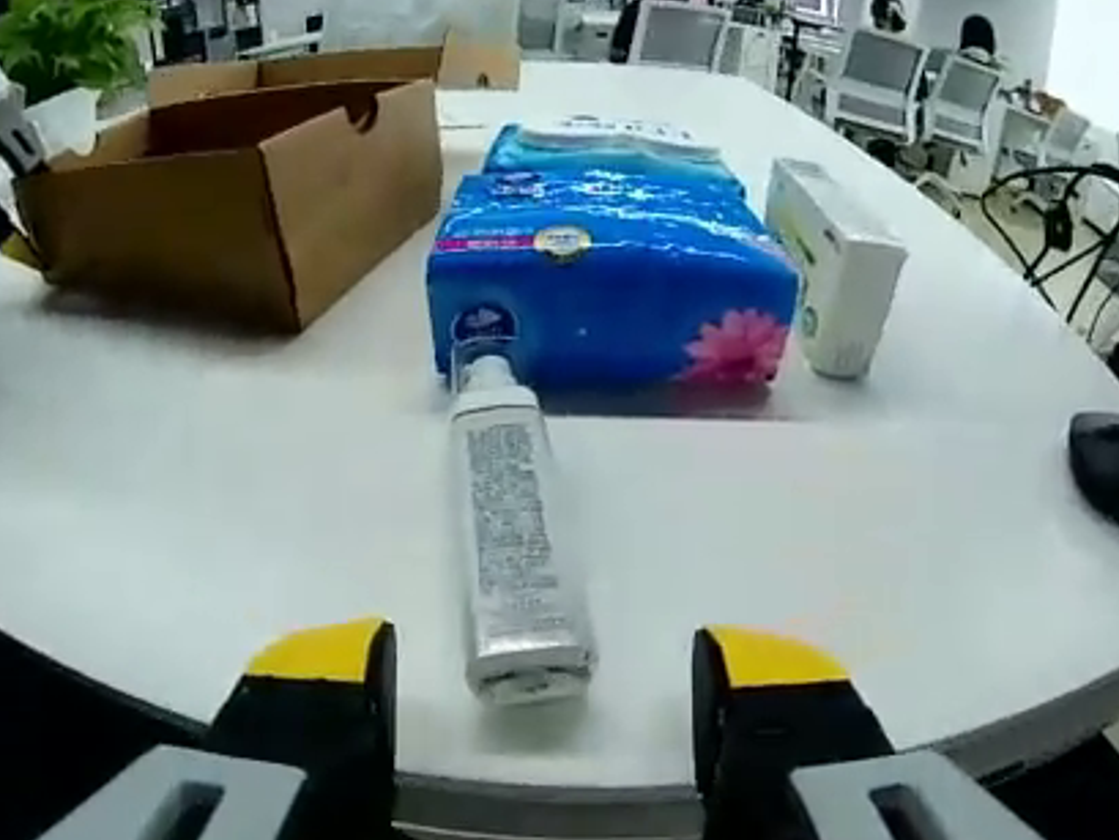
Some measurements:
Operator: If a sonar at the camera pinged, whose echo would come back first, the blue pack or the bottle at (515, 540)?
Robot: the bottle
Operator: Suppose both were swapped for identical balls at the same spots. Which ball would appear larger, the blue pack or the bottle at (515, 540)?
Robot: the bottle
